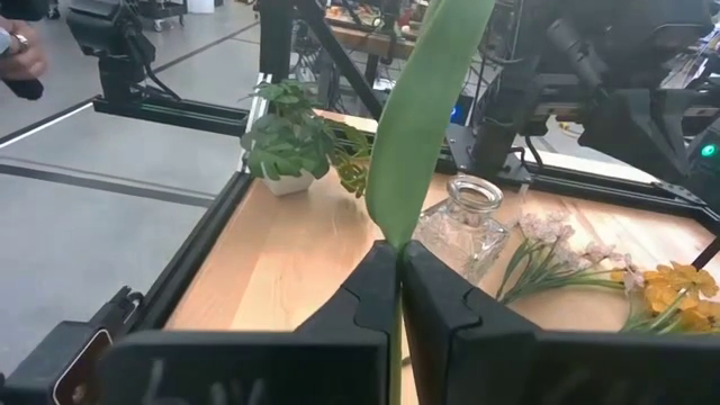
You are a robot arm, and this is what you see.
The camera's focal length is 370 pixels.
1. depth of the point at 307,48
0.516 m
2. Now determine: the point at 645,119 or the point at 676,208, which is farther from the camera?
the point at 676,208
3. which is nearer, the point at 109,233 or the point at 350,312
the point at 350,312
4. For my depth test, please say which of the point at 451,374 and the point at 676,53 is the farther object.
the point at 676,53
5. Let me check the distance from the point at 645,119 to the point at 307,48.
0.407 m
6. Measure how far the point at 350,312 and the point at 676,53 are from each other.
0.374 m
